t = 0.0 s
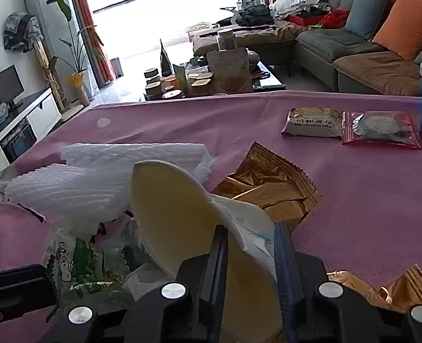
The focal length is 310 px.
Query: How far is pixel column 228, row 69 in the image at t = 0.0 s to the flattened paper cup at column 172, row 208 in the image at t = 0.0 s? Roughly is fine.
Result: 1.1 metres
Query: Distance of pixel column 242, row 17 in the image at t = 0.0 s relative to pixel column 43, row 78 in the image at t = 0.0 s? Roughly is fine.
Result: 2.2 metres
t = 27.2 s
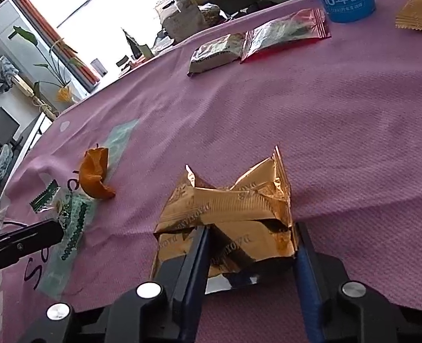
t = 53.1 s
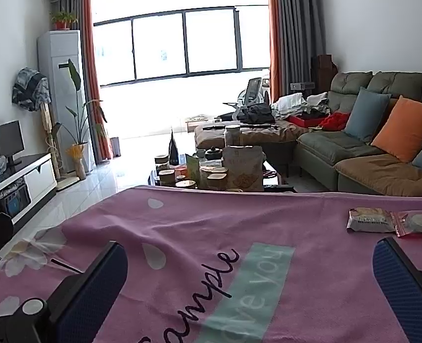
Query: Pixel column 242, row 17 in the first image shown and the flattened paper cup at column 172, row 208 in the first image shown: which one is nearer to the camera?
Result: the flattened paper cup at column 172, row 208 in the first image shown
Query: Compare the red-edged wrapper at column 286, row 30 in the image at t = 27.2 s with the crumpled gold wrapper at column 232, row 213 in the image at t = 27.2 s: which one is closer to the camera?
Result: the crumpled gold wrapper
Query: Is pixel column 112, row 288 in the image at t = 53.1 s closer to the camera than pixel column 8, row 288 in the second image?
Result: yes
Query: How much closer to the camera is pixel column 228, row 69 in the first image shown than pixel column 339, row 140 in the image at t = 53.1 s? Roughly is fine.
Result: 0.9 metres
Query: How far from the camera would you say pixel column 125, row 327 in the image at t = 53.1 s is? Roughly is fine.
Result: 0.2 metres
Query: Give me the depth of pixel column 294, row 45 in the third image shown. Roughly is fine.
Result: 3.5 metres
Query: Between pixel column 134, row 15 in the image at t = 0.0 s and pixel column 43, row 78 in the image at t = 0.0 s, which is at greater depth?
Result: pixel column 134, row 15 in the image at t = 0.0 s
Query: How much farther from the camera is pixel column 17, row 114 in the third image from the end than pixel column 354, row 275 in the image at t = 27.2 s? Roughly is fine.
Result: 2.0 metres
